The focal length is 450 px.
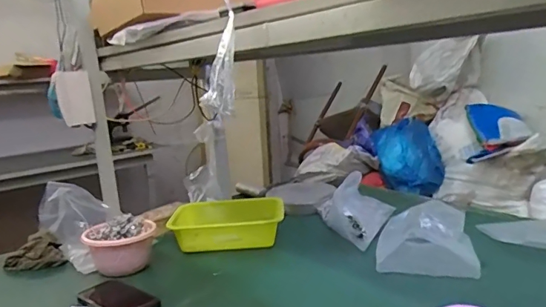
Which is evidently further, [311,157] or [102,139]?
[311,157]

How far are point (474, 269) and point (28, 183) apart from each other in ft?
5.707

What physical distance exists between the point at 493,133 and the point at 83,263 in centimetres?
163.9

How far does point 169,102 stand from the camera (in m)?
2.696

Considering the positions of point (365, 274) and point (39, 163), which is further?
point (39, 163)

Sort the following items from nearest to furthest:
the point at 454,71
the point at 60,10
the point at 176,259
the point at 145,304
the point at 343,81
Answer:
the point at 145,304
the point at 176,259
the point at 60,10
the point at 454,71
the point at 343,81

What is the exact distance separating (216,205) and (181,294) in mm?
327

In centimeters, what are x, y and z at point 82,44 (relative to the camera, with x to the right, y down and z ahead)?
(-45.9, -26.2, 109.4)

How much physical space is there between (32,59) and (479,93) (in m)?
2.150

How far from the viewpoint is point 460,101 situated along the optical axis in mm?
2051

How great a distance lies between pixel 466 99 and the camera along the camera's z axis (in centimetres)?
203.9

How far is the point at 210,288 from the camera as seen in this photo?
0.859m

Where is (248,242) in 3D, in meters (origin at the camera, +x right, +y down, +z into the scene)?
(-0.055, 0.202, 1.033)

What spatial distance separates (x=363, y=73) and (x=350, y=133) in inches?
21.28

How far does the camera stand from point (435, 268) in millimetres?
847

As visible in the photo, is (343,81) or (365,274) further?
(343,81)

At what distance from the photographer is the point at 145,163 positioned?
2228mm

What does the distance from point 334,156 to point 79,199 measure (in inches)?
49.32

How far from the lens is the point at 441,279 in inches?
32.13

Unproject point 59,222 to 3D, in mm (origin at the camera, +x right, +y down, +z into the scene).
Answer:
(-497, 162, 1056)

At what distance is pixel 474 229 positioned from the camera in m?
0.997

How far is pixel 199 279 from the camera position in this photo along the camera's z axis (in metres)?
0.901

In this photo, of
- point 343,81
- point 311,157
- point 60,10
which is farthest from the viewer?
point 343,81
